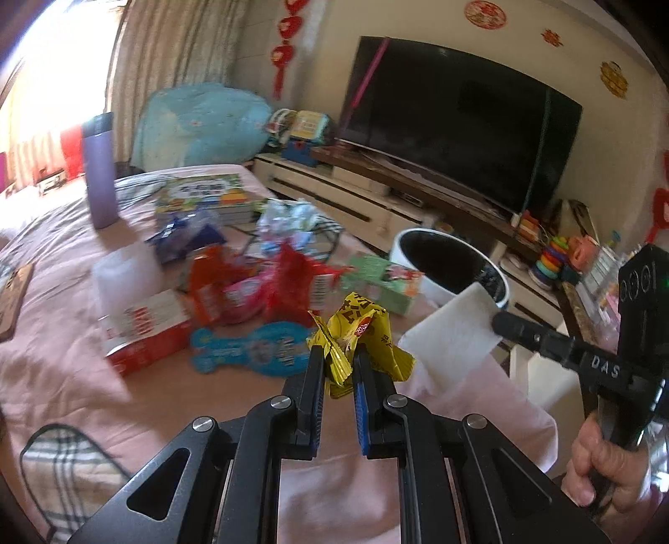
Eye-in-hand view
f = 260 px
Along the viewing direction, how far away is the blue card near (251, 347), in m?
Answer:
0.202 metres
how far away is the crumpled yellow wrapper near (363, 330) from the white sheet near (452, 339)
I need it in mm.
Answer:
99 millimetres
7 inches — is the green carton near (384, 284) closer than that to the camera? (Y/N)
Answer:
N
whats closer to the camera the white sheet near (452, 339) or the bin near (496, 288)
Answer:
the white sheet
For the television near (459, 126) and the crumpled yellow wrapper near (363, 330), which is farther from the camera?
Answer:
the television
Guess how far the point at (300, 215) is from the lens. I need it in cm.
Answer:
32.5 centimetres
